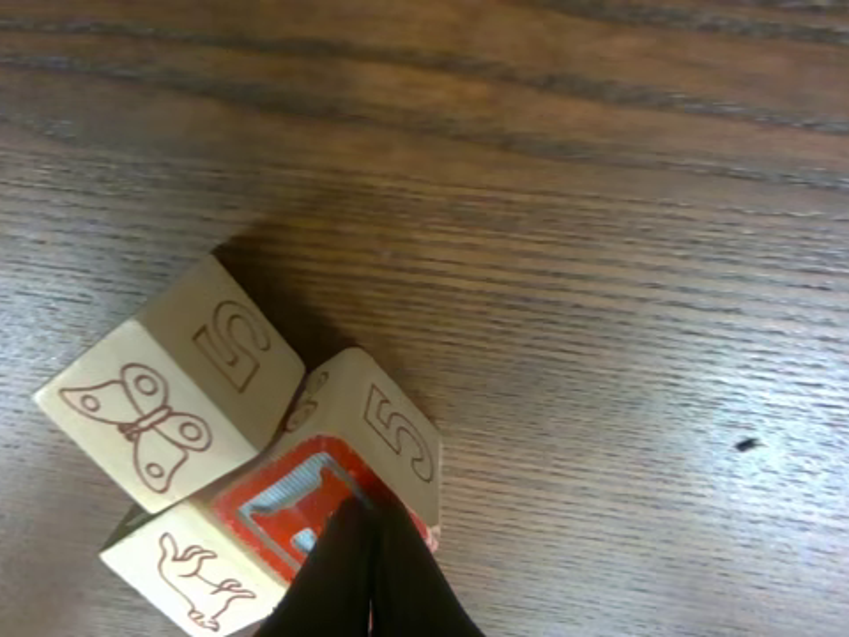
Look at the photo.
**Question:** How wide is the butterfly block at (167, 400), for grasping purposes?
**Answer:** 1.5 inches.

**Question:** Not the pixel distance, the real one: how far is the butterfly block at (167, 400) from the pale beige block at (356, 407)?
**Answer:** 1.2 inches.

